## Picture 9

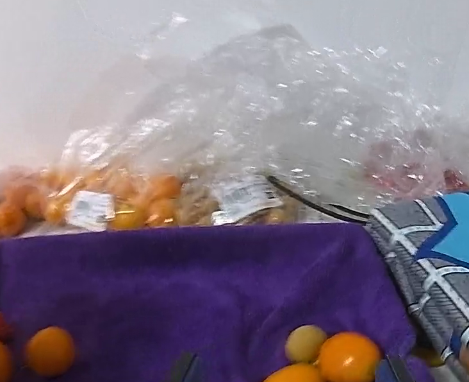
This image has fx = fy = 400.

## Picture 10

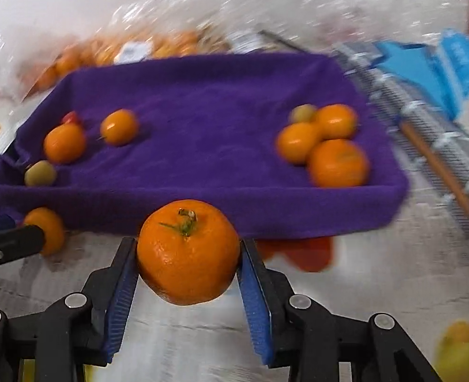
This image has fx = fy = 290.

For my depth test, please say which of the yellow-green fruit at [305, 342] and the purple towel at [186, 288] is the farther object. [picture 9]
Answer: It's the purple towel.
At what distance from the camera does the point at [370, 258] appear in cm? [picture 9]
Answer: 25.5 centimetres.
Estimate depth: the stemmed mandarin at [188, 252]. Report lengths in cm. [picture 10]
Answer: It's about 10.3 centimetres away.
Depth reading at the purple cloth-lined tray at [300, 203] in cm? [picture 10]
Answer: 17.0 centimetres from the camera.
